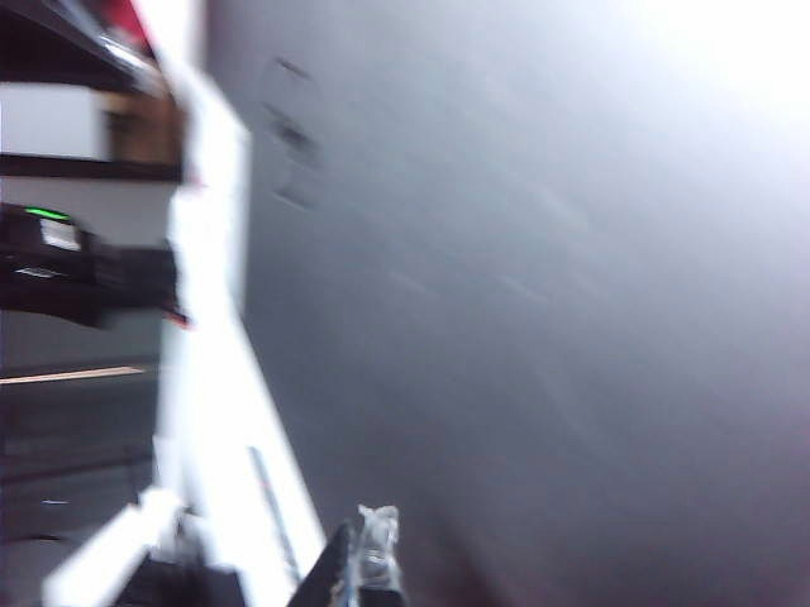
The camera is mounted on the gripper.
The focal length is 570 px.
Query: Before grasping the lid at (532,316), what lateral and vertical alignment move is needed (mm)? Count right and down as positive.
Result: (+35, -12)
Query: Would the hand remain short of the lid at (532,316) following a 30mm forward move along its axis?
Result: yep
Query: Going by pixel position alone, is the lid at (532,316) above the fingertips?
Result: yep
